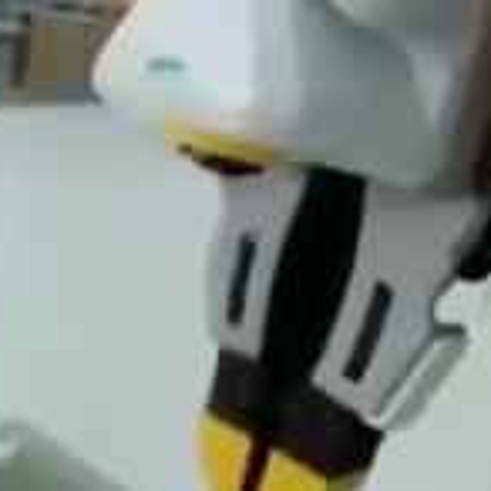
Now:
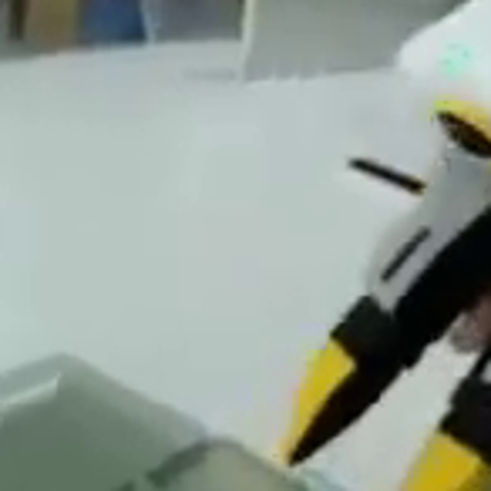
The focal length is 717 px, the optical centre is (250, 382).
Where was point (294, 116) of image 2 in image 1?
hidden
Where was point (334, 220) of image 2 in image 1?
hidden
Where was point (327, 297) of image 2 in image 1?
hidden
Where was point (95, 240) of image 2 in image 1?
[68, 300]
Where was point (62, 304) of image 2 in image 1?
[26, 365]
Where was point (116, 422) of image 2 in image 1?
out of view
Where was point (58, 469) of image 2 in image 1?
out of view
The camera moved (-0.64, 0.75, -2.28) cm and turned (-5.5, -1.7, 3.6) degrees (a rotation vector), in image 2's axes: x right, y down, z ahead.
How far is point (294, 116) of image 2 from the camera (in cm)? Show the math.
In image 1: hidden, so can't triangulate
Depth ≈ 98.6 cm
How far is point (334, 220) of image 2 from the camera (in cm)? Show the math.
In image 1: hidden, so can't triangulate
Depth ≈ 67.1 cm
